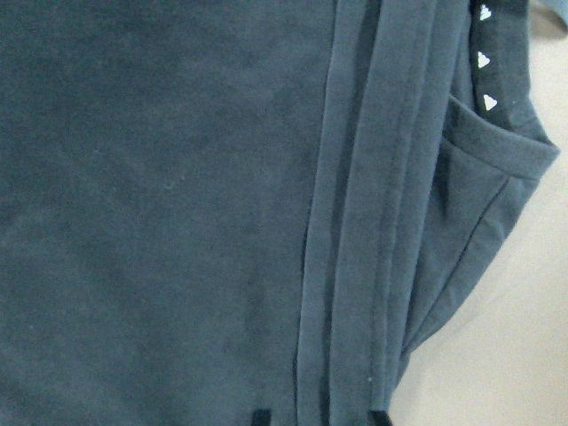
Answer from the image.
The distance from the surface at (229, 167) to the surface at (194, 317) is 0.061 metres.
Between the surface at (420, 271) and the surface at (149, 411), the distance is 0.123 metres.
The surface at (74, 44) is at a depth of 0.149 metres.
